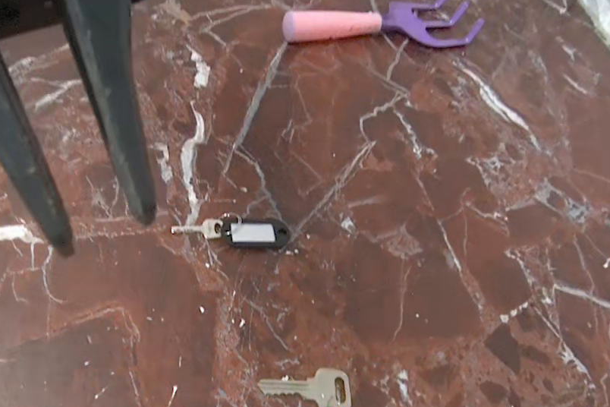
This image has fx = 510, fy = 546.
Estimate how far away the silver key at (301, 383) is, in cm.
29.3
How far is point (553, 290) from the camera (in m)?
0.367
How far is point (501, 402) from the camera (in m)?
0.311
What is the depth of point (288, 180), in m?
0.391
